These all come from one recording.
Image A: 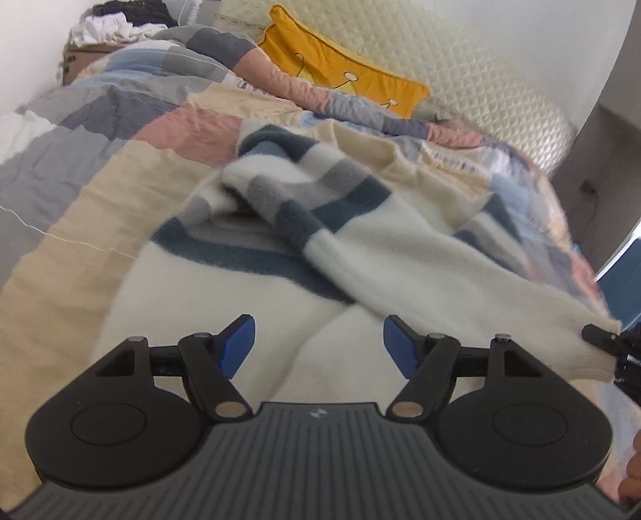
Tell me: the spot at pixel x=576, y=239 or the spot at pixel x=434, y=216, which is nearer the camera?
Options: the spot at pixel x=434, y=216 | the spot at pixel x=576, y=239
the spot at pixel x=434, y=216
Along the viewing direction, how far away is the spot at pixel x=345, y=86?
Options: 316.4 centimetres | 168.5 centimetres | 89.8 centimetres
89.8 centimetres
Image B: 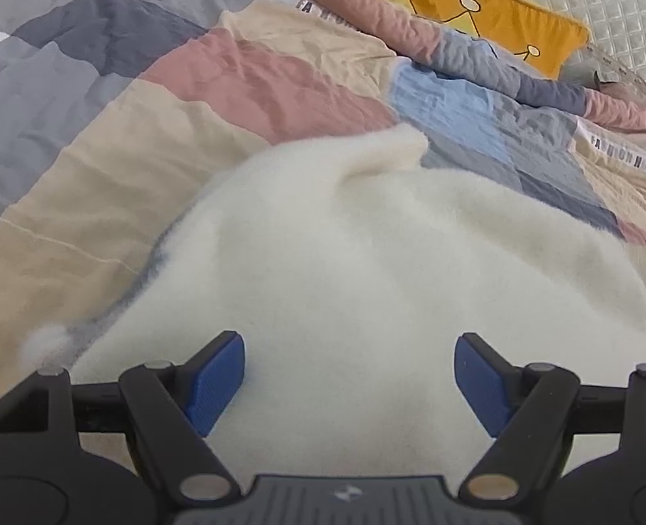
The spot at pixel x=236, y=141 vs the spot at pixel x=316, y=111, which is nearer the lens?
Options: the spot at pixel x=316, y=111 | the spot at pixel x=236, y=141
the spot at pixel x=236, y=141
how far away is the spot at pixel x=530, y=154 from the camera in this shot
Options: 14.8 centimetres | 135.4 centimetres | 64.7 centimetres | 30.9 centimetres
64.7 centimetres
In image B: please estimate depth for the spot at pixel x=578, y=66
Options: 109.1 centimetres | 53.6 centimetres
109.1 centimetres
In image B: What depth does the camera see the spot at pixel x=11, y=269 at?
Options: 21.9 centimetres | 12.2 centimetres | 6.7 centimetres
21.9 centimetres
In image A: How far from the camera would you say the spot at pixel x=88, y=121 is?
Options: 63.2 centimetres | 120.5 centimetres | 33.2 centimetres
33.2 centimetres
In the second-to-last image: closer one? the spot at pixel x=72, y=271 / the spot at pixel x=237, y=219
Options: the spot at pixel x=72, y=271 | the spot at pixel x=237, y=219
the spot at pixel x=72, y=271
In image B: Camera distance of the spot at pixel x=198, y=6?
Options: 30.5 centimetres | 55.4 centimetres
55.4 centimetres
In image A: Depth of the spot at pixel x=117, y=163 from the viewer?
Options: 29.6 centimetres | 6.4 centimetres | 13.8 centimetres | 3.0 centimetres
29.6 centimetres
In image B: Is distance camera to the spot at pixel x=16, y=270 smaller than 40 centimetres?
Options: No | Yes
Yes
